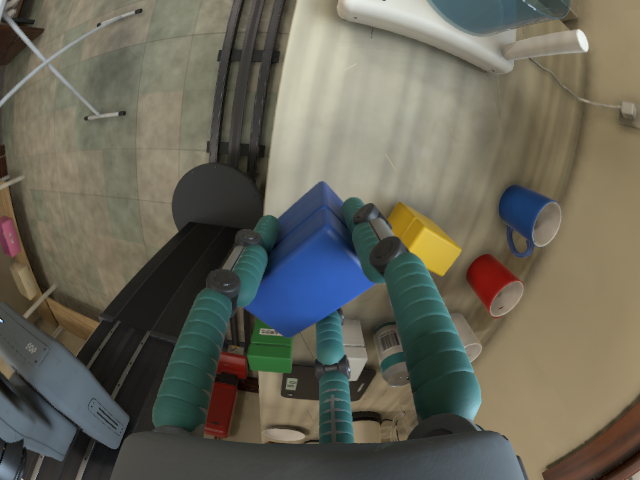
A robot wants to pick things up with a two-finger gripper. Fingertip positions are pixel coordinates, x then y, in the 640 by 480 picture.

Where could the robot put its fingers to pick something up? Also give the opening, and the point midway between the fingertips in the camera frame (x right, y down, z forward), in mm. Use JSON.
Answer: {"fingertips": [[480, 306], [515, 270]], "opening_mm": 90, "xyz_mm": [315, 87, 351]}

